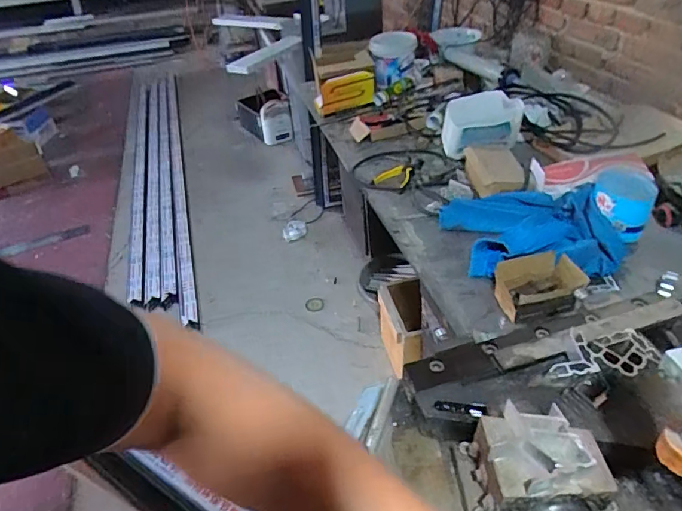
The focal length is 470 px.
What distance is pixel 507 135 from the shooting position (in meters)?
1.28

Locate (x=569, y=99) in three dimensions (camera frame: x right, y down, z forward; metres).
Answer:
(0.686, -0.469, 1.413)

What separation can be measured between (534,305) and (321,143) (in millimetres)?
1741

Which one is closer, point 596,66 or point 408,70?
point 596,66

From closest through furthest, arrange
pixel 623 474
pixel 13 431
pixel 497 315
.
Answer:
pixel 13 431 → pixel 623 474 → pixel 497 315

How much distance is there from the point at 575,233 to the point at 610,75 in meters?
0.90

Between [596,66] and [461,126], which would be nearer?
[461,126]

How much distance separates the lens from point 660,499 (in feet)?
1.70

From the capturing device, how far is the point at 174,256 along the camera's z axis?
93.27 inches

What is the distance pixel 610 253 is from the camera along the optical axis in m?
0.97

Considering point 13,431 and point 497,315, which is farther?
point 497,315

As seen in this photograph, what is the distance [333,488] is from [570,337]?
421mm

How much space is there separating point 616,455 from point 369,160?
109.0cm

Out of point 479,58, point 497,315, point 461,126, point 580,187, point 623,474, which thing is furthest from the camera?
point 479,58

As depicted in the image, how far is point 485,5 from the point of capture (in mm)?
2109

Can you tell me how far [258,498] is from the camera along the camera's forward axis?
311 millimetres

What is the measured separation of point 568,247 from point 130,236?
91.40 inches

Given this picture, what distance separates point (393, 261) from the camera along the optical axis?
6.812 feet

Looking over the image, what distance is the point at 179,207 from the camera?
2556mm

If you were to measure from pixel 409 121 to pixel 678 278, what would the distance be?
90.6 centimetres

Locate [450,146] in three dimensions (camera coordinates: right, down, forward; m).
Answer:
(0.315, -0.315, 1.350)

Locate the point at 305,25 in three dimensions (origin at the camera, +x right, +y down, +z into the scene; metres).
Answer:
(-0.166, -1.079, 2.184)

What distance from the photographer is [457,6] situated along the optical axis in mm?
2297
